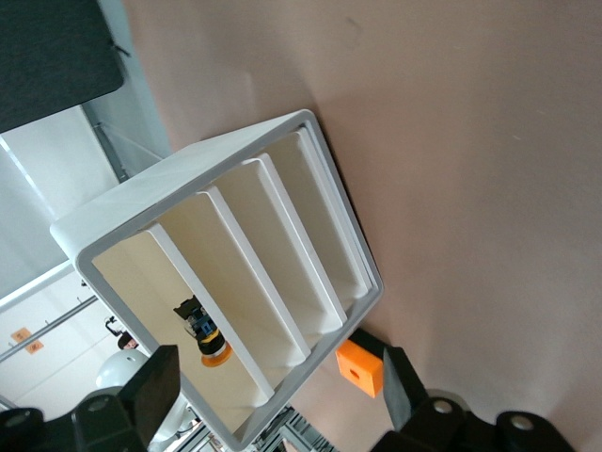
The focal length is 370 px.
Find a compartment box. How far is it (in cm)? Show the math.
Pixel: (275, 400)
Edge pixels: (140, 342), (347, 197)
Size in pixels = sqrt((347 - 140)^2 + (342 - 197)^2) = 253 px
Real size ≈ 28.6 cm
Depth = focal length * real size / size in pixels = 370 * 28.6 / 253 = 41.8 cm
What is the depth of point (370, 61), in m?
0.346
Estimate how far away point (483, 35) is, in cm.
26.6
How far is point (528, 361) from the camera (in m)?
0.413
